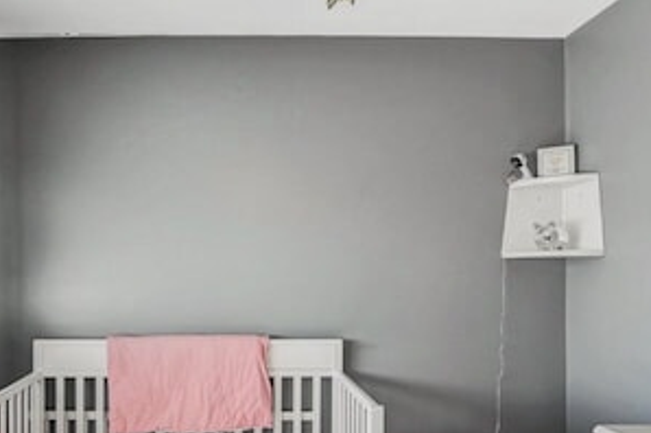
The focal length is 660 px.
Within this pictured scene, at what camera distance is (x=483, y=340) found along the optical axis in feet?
10.3

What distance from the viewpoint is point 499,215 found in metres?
3.20

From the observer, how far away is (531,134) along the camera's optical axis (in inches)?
128

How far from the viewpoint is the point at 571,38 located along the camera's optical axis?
3242 millimetres

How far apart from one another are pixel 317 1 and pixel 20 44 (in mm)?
1400

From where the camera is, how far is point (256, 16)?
2.78 metres

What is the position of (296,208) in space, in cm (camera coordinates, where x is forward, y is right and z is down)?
(306, -15, -3)

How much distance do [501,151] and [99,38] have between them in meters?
1.94

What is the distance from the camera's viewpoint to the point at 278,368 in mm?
2949

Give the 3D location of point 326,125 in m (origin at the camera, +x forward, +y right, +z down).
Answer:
(3.11, -0.01, -0.42)

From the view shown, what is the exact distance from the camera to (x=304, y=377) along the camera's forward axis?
2994 mm

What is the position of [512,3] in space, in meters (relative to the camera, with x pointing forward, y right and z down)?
(2.80, 0.72, -0.84)

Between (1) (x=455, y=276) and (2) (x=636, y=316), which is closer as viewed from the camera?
(2) (x=636, y=316)

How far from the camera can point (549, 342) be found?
3193mm

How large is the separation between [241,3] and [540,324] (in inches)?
77.6

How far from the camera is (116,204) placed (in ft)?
9.66

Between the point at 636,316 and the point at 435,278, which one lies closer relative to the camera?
the point at 636,316

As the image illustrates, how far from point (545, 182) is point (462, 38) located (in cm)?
77

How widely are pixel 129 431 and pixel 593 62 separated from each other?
101 inches

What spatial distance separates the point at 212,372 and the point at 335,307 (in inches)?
25.3
